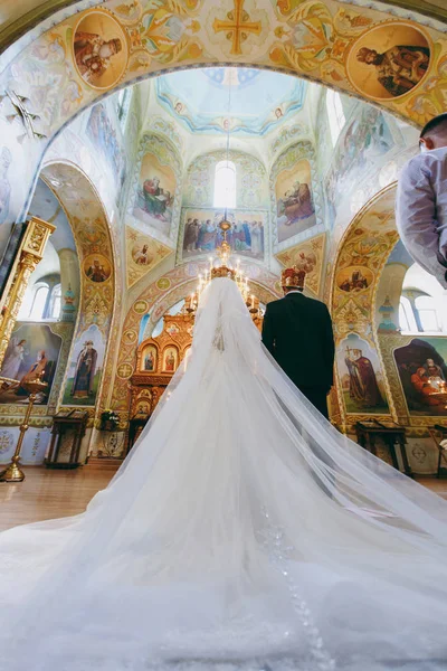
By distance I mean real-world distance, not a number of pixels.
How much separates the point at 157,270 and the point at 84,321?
9.46ft

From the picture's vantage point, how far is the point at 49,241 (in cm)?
903

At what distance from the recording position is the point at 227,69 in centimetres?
1104

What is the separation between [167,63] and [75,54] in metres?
1.44

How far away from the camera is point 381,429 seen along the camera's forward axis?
7590mm

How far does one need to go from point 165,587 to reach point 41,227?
14.8ft

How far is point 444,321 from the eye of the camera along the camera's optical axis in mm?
9891

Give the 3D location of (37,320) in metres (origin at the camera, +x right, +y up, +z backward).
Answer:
(-5.79, 0.47, -9.19)

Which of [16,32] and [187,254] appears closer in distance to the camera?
[16,32]

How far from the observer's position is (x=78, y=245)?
841 centimetres

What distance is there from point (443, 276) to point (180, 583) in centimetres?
182

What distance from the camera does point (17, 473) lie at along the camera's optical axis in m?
4.70

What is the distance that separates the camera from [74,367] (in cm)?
860

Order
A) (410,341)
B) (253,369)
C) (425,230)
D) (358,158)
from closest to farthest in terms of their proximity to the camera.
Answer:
1. (425,230)
2. (253,369)
3. (358,158)
4. (410,341)

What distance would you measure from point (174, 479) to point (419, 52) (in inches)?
253

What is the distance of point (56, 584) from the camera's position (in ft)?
3.29

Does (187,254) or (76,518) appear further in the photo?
(187,254)

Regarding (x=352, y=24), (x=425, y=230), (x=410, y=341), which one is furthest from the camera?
(x=410, y=341)

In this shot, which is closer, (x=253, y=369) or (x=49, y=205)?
(x=253, y=369)

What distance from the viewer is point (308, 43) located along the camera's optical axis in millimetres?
4691

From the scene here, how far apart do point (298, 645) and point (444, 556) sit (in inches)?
30.1

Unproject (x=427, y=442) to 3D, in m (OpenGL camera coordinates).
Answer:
(5.51, -2.88, -7.98)

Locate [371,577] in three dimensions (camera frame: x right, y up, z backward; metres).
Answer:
(0.54, -0.88, -1.08)
